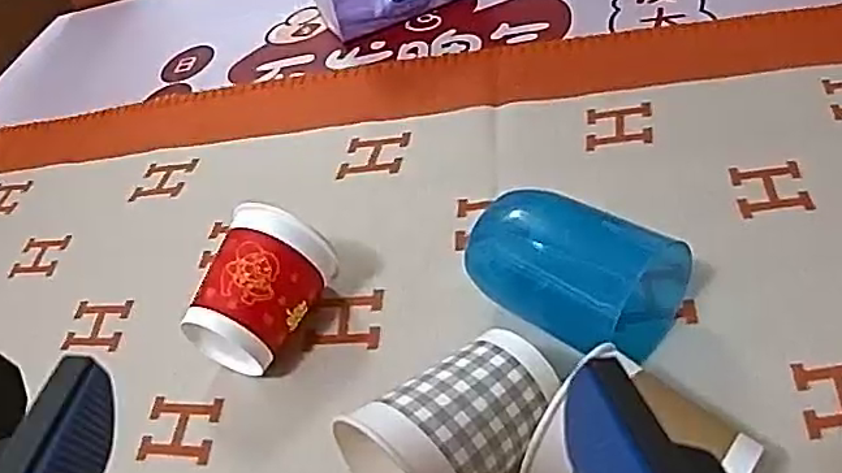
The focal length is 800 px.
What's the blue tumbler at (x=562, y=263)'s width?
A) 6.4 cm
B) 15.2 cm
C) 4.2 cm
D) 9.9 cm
A
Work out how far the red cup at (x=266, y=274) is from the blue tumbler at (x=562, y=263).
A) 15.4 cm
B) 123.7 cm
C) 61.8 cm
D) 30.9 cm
A
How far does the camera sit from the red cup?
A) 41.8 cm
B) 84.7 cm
A
